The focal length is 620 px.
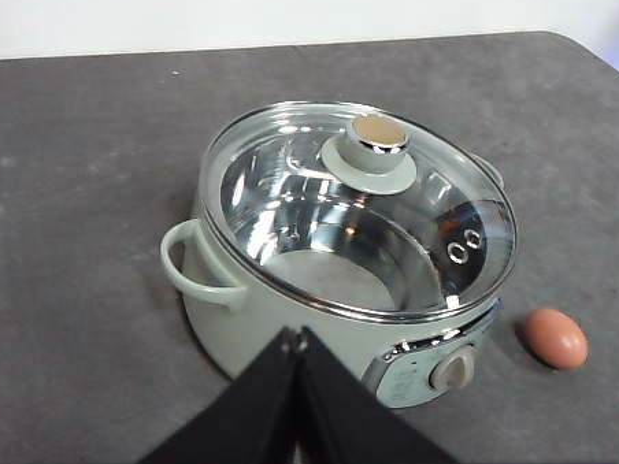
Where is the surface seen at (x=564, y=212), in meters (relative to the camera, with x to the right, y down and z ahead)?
(0.298, -0.023, 0.736)

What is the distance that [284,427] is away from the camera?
0.356 feet

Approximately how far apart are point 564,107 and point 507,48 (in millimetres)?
181

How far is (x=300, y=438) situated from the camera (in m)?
0.12

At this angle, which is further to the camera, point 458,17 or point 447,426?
point 458,17

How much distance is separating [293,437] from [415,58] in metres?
0.91

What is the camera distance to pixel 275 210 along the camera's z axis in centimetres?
53.7

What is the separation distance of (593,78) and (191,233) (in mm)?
855

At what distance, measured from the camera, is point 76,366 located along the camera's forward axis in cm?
46.4

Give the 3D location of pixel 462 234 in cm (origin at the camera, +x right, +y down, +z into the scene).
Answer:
(12.2, 0.2, 50.0)

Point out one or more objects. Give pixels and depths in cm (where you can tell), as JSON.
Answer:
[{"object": "lid", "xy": [360, 208]}, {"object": "egg", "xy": [555, 337], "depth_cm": 54.4}, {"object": "pot", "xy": [258, 305], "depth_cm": 39.2}]

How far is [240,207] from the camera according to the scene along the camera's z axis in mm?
493

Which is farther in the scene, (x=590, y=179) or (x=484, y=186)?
(x=590, y=179)

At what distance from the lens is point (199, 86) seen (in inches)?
30.56

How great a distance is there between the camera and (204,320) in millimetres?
441

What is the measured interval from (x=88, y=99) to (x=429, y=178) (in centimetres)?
41.4

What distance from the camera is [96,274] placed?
530 mm

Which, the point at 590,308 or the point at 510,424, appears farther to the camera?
the point at 590,308
